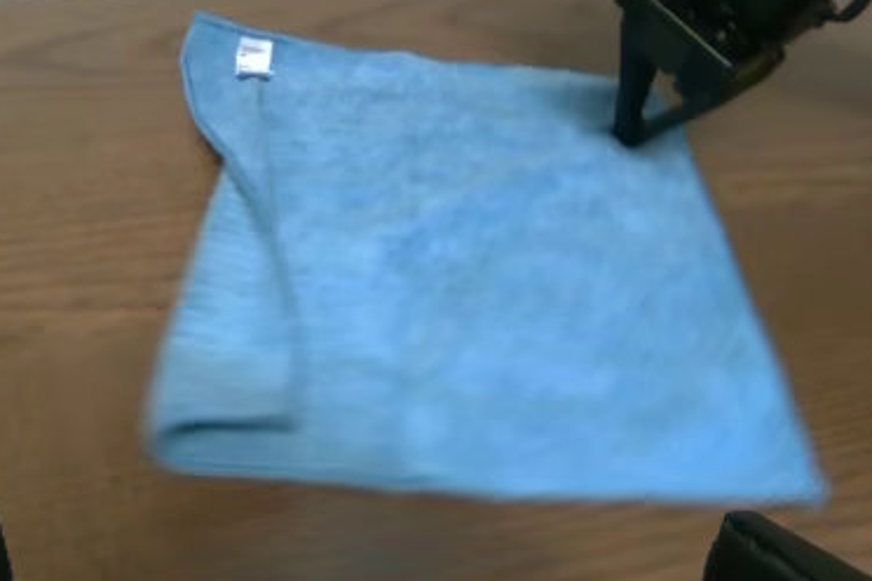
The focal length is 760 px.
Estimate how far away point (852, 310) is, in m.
0.335
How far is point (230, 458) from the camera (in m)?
0.270
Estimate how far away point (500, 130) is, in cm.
43.6
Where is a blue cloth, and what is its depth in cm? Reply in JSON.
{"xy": [467, 326], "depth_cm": 32.1}
